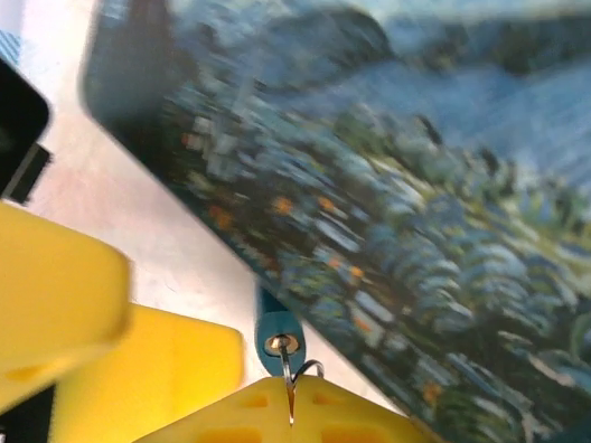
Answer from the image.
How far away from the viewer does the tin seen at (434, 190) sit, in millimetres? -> I'd say 57 mm.
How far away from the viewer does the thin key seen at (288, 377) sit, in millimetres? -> I'd say 87 mm.
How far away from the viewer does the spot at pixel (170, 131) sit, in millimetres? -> I'd say 105 mm.
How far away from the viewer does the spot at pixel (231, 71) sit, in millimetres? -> I'd say 89 mm.
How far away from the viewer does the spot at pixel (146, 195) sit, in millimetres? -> I'd say 275 mm.
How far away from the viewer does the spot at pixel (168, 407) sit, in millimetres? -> I'd say 110 mm.
